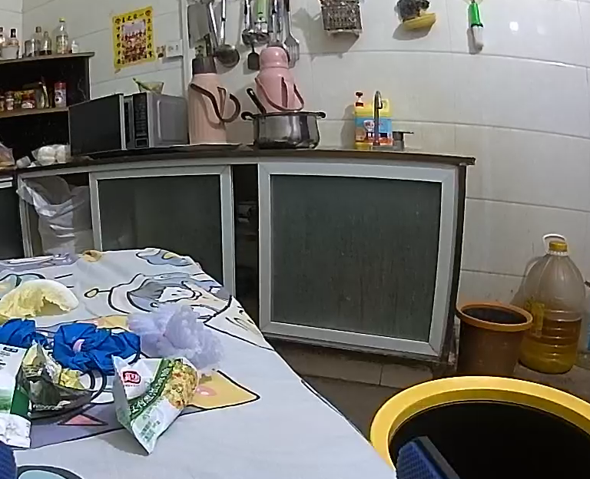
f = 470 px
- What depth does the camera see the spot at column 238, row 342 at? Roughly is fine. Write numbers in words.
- Forty-seven centimetres
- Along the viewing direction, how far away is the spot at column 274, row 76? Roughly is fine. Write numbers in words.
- One hundred eighty-one centimetres
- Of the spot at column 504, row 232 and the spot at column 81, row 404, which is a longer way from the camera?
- The spot at column 504, row 232
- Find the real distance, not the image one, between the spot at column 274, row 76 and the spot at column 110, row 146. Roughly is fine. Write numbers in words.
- Seventy-four centimetres
